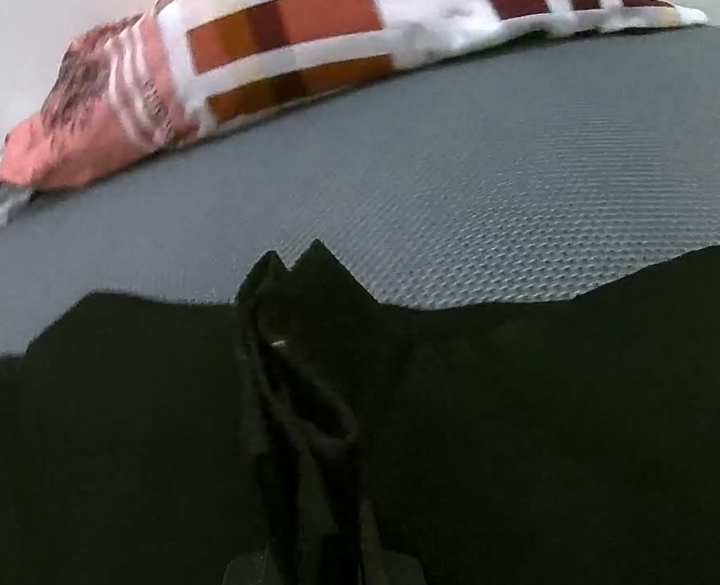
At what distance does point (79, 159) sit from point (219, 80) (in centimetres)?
19.9

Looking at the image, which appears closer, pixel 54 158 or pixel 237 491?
pixel 237 491

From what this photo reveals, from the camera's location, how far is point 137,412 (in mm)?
212

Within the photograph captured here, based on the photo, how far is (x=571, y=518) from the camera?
133 millimetres

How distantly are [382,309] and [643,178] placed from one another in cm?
17.6

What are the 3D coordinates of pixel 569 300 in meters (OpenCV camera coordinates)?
(0.088, 0.001, 0.199)

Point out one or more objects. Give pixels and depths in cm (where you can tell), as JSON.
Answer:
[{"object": "cloth", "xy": [608, 445], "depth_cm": 14.7}, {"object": "pants", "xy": [298, 355]}]

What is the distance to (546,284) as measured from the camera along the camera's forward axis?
21.6cm

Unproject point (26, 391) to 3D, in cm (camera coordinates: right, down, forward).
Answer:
(-19.2, 5.0, 23.9)

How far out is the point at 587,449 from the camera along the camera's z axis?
0.485 feet

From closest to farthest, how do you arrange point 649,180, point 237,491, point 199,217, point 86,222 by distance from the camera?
1. point 237,491
2. point 649,180
3. point 199,217
4. point 86,222

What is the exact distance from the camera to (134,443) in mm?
199

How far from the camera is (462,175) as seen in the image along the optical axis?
29.6 cm

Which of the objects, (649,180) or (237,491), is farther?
(649,180)

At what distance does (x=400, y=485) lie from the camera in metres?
0.153

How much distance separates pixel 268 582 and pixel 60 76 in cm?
66.2

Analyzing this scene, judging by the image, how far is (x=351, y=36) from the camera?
40.0 cm

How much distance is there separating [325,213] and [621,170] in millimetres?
181
